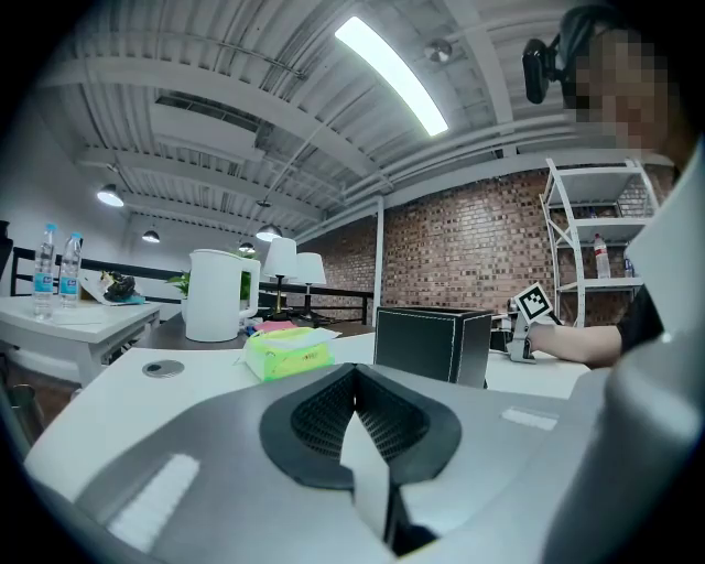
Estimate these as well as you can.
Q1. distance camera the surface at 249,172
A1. 247.0 cm

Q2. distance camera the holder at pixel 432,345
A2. 9.9 cm

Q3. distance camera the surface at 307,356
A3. 23.3 cm

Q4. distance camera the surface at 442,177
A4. 202.1 cm

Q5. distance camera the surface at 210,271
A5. 34.1 cm

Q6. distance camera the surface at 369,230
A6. 289.1 cm

